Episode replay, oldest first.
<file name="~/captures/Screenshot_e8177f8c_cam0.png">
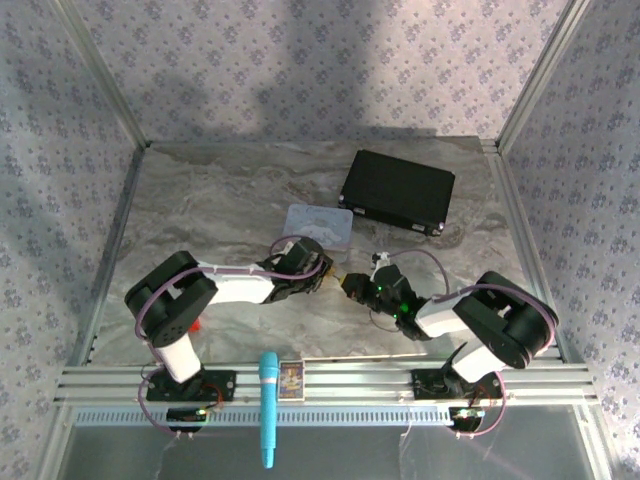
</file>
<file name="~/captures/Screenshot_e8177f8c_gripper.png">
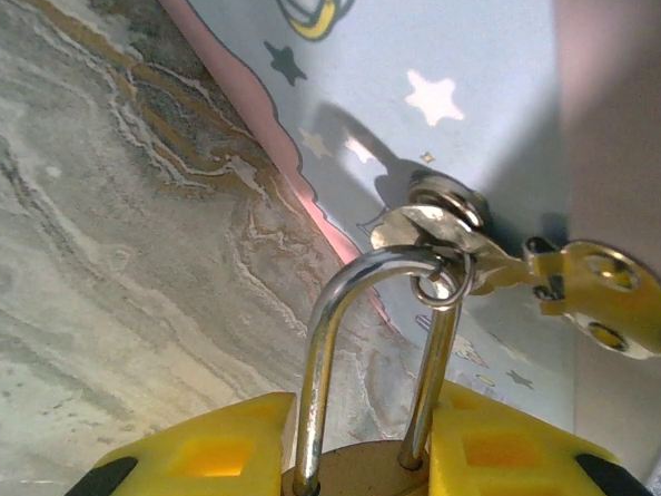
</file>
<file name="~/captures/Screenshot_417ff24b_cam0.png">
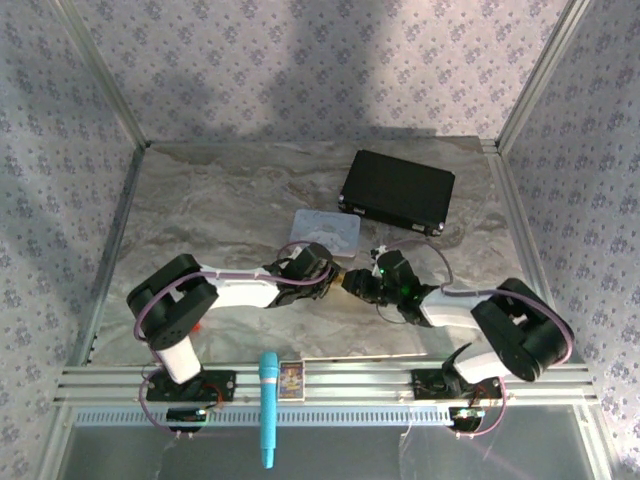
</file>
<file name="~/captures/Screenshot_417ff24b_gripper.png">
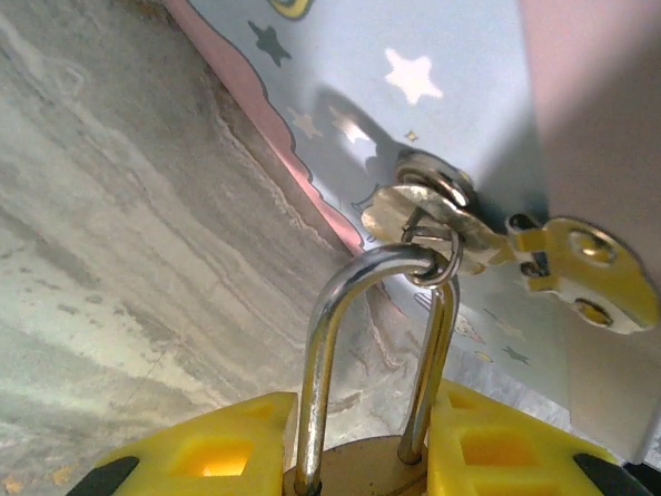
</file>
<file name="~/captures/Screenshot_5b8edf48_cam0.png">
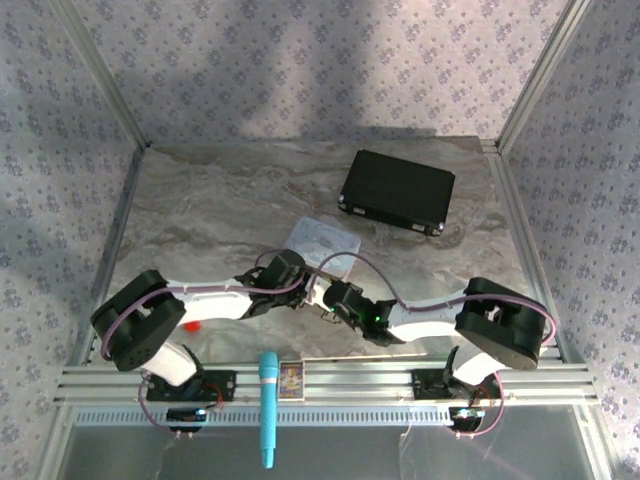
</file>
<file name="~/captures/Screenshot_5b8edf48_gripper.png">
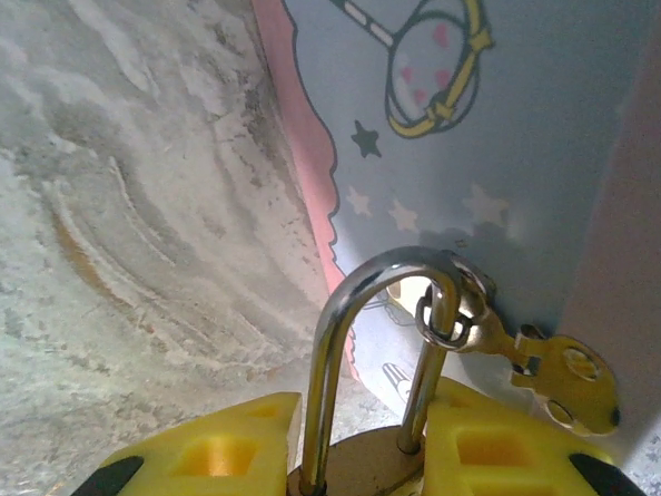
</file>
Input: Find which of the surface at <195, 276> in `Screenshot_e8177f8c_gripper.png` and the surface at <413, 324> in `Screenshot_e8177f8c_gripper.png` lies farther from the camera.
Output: Looking at the surface at <195, 276> in `Screenshot_e8177f8c_gripper.png` and the surface at <413, 324> in `Screenshot_e8177f8c_gripper.png`, the one further back is the surface at <413, 324> in `Screenshot_e8177f8c_gripper.png`.
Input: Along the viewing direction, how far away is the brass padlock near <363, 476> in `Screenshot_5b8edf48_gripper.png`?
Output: From where the picture was taken, the brass padlock near <363, 476> in `Screenshot_5b8edf48_gripper.png` is about 81 mm away.
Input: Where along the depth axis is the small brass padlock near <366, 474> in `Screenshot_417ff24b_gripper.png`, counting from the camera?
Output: The small brass padlock near <366, 474> in `Screenshot_417ff24b_gripper.png` lies at roughly 76 mm from the camera.
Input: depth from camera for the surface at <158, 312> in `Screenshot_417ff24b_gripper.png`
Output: The z-distance from the camera to the surface at <158, 312> in `Screenshot_417ff24b_gripper.png` is 86 mm.
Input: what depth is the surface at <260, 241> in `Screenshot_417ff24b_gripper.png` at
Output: Along the camera's viewing axis, the surface at <260, 241> in `Screenshot_417ff24b_gripper.png` is 97 mm out.
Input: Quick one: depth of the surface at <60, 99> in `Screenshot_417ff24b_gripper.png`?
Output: From the lens, the surface at <60, 99> in `Screenshot_417ff24b_gripper.png` is about 63 mm away.
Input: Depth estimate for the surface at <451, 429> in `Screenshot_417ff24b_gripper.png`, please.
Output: From where the picture was taken, the surface at <451, 429> in `Screenshot_417ff24b_gripper.png` is about 69 mm away.
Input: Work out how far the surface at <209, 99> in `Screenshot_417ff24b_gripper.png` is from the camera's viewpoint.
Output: Looking through the camera, the surface at <209, 99> in `Screenshot_417ff24b_gripper.png` is about 77 mm away.
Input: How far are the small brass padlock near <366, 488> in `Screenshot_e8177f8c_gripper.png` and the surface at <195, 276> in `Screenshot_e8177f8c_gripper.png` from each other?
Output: The segment joining the small brass padlock near <366, 488> in `Screenshot_e8177f8c_gripper.png` and the surface at <195, 276> in `Screenshot_e8177f8c_gripper.png` has a length of 50 mm.
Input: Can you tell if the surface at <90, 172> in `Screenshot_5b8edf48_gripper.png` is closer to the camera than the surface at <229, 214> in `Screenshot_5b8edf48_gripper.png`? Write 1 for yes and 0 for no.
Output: 1
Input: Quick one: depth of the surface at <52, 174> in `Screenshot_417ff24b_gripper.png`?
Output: The distance between the camera and the surface at <52, 174> in `Screenshot_417ff24b_gripper.png` comes out to 66 mm.
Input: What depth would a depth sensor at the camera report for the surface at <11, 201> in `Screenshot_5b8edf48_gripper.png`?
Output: From the lens, the surface at <11, 201> in `Screenshot_5b8edf48_gripper.png` is about 62 mm away.
